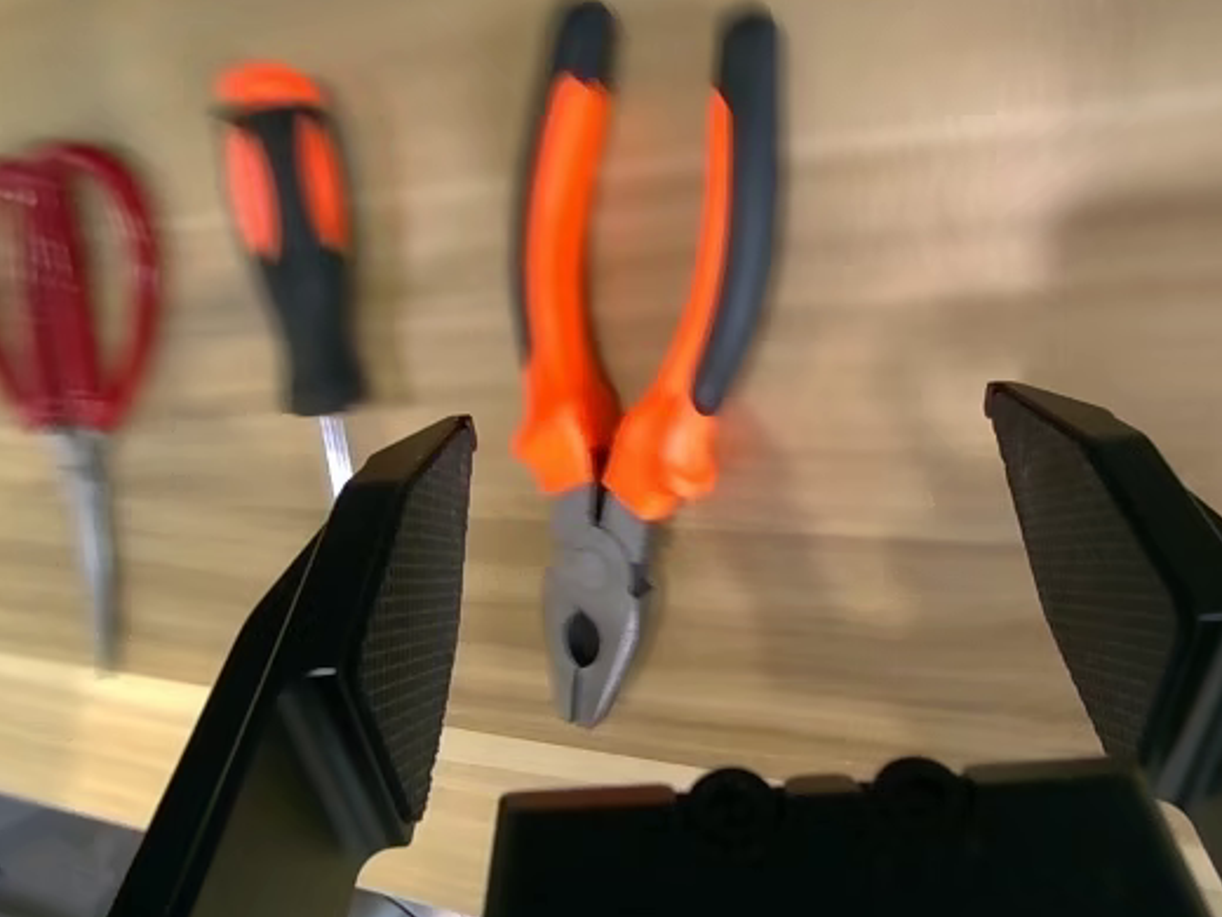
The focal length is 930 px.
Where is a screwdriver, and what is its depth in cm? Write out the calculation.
Location: (285, 172)
Opposite edges: (269, 61), (317, 418)
Size in pixels = sqrt((317 - 269)^2 + (418 - 61)^2) = 360 px
Physical size: about 9.3 cm
Depth = focal length * physical size / size in pixels = 930 * 9.3 / 360 = 24.0 cm
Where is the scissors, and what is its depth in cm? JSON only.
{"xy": [50, 177], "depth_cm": 27.8}
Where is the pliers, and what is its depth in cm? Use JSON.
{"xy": [614, 471], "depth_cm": 20.5}
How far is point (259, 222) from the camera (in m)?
0.24
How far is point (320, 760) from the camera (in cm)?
8.0
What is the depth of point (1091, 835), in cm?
6.1
